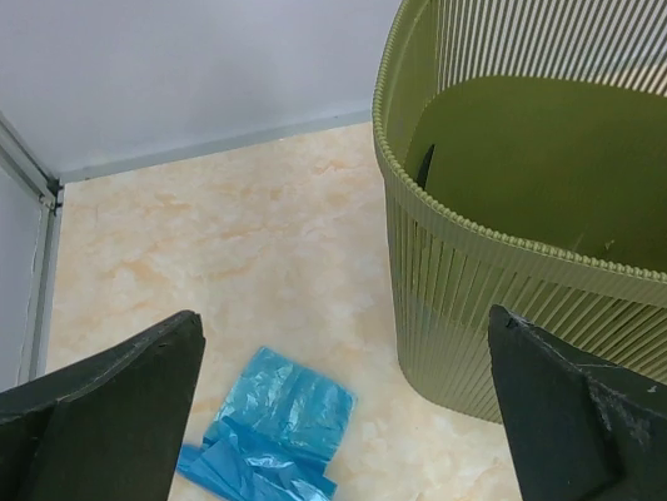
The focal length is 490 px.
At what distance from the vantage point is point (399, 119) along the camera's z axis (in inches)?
11.40

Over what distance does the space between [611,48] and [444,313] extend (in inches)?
9.45

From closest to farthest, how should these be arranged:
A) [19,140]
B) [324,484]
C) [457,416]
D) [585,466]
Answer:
[585,466]
[324,484]
[457,416]
[19,140]

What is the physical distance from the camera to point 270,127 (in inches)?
26.31

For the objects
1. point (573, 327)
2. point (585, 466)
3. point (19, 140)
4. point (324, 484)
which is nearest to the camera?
point (585, 466)

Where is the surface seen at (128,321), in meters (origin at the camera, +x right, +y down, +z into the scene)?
(-0.215, 0.074, 0.512)

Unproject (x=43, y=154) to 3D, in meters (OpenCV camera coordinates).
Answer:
(-0.372, -0.123, 0.627)

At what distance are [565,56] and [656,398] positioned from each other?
351mm

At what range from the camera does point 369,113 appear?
673 millimetres

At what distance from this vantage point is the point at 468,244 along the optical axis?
0.192 m

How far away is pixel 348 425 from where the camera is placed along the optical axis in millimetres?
437

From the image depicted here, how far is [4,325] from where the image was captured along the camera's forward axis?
20.50 inches

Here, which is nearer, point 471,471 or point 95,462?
point 95,462

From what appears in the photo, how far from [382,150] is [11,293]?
0.513 metres

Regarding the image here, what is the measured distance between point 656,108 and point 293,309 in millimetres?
360

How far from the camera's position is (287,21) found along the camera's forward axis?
0.556 m

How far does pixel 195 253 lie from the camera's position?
553 millimetres

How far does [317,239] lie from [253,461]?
0.806 feet

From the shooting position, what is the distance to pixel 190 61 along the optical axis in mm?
571

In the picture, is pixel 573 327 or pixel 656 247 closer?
pixel 573 327

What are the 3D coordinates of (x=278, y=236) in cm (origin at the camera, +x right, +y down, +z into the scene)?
(-6.2, -1.6, 55.8)

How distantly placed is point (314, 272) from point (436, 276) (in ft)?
0.961

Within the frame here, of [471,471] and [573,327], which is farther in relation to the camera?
[471,471]
